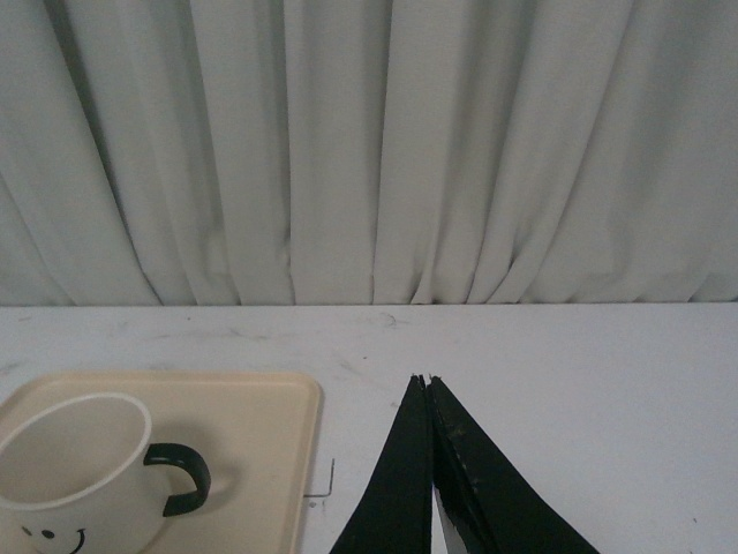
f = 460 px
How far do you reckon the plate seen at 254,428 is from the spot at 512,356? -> around 28.9 cm
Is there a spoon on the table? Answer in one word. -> No
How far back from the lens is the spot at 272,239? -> around 53.3 cm
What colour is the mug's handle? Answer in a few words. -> Dark green or black
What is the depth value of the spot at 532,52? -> around 40.9 cm
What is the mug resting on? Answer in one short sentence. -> The mug is on a beige tray.
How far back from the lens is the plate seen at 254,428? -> around 42.4 cm
